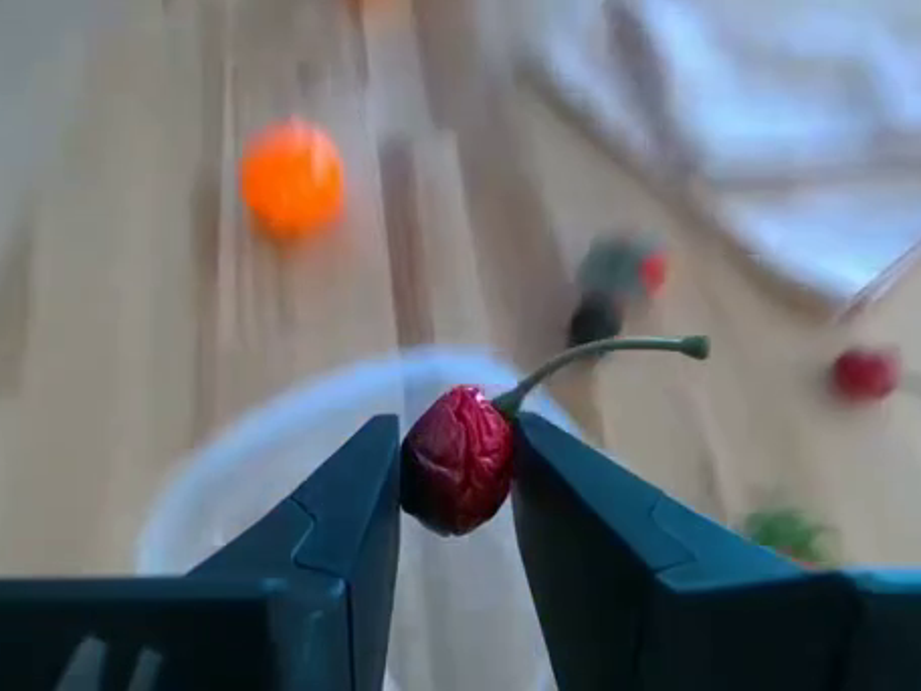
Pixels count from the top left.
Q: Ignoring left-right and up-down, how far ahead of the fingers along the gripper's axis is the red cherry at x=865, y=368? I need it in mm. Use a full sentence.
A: The approach-axis offset between the TCP and the red cherry at x=865, y=368 is 165 mm.
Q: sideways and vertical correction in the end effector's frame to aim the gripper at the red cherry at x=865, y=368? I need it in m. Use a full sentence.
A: It's 0.192 m to the right and 0.060 m down in the gripper's frame.
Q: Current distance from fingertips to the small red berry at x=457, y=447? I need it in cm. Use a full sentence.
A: Measured from the fingertips, the small red berry at x=457, y=447 is 1.2 cm away.
